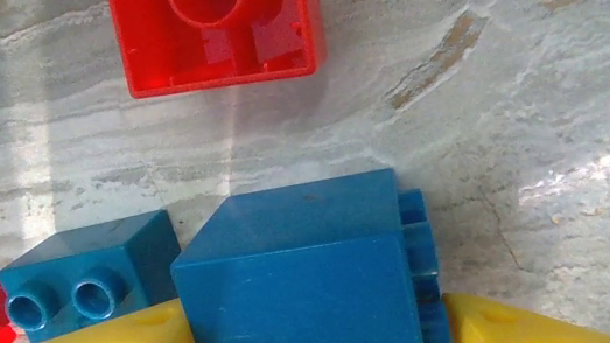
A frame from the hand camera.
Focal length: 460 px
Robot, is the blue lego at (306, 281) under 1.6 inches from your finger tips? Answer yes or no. yes
